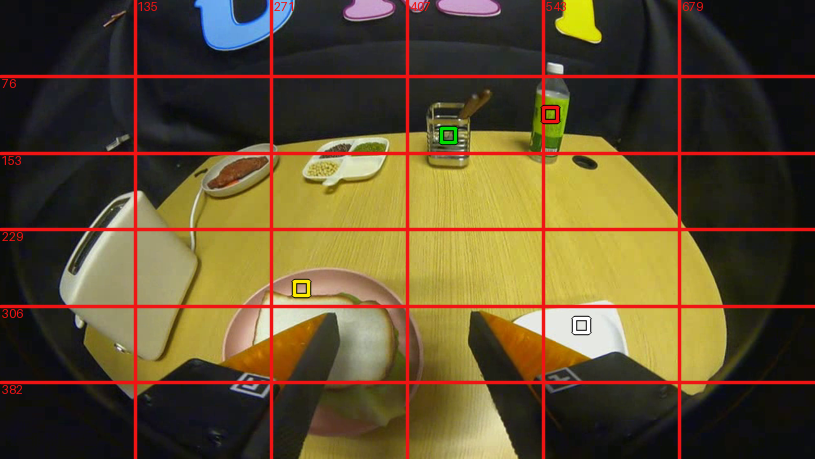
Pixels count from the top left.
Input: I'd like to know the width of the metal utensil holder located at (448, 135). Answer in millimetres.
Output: 76
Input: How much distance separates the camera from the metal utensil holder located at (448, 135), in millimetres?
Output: 437
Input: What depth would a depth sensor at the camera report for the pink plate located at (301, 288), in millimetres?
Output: 266
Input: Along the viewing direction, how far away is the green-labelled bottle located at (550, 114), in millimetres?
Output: 385
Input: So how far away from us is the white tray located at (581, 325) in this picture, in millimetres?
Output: 200
